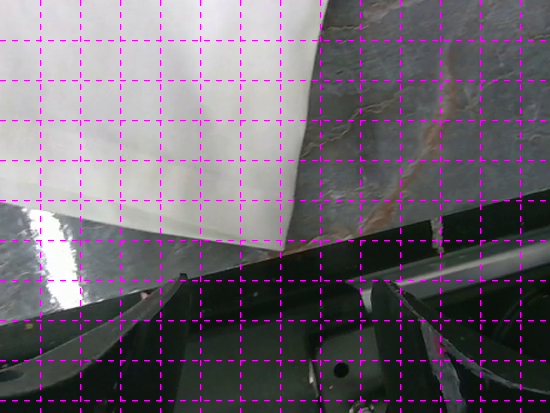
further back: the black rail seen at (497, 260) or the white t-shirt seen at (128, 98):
the black rail
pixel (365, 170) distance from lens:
18.0 cm
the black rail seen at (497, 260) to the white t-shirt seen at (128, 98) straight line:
16.3 cm
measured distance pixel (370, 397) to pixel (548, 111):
14.2 cm
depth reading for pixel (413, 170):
18.3 cm
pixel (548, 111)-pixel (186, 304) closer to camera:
pixel (186, 304)
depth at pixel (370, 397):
18.1 cm
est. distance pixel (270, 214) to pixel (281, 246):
1.3 cm
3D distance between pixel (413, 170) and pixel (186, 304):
10.4 cm
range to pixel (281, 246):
17.3 cm
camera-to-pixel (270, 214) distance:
17.3 cm
